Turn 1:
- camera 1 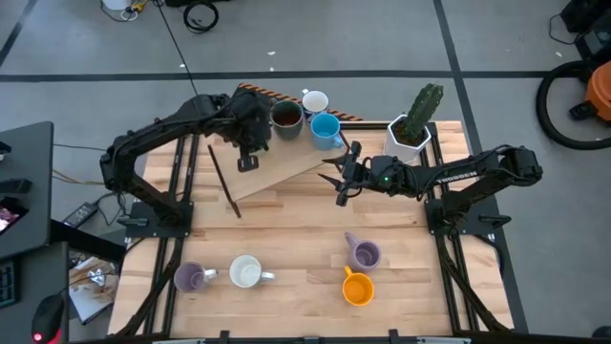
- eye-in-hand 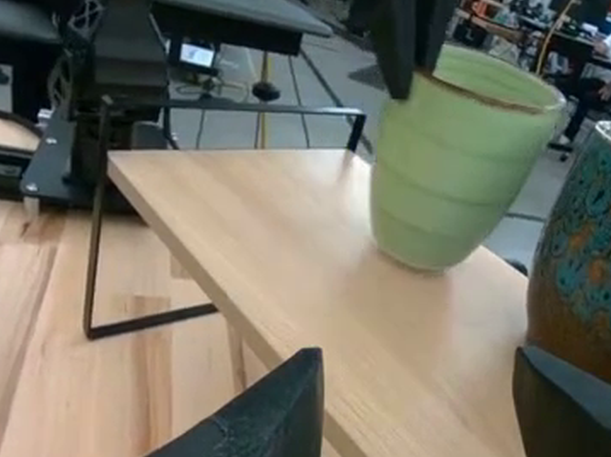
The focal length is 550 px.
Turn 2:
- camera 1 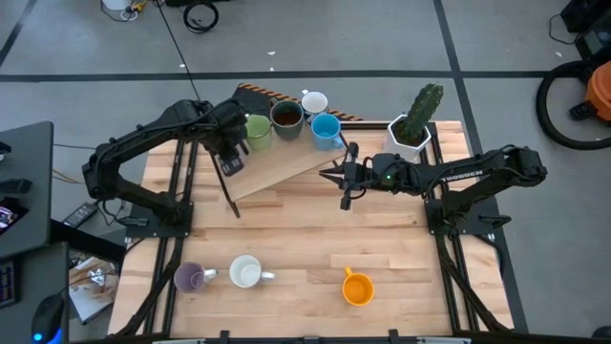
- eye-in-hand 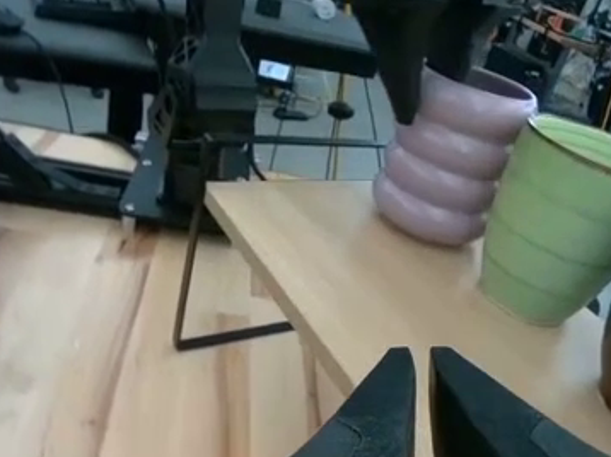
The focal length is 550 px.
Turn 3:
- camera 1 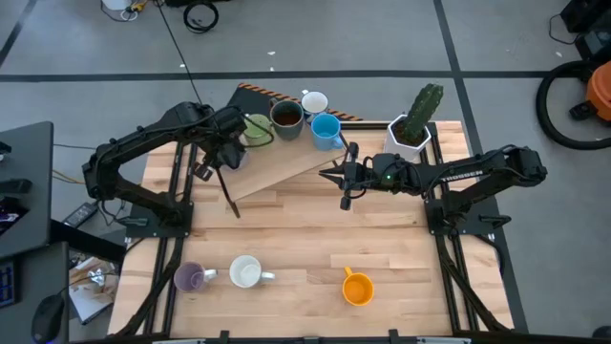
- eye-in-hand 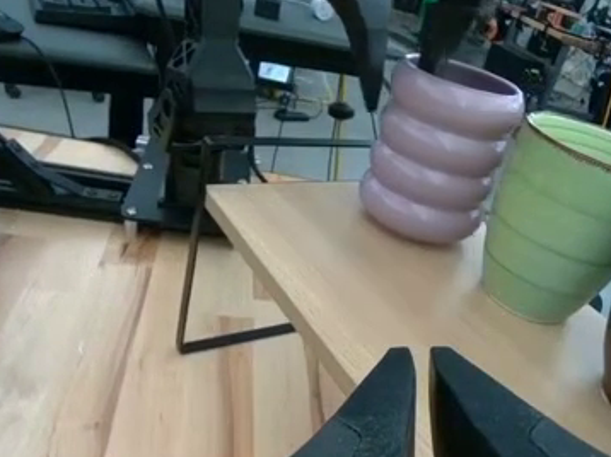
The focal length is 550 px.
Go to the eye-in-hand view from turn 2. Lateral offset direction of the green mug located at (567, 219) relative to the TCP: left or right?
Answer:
right
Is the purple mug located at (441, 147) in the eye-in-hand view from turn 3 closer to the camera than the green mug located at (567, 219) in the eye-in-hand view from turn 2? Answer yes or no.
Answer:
no
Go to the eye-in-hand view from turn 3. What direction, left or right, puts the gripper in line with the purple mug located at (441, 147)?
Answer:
right
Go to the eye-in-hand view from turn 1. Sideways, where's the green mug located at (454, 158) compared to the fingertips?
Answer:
right 28 mm
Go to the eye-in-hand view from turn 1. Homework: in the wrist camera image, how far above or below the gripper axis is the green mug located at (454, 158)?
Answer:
up 15 mm
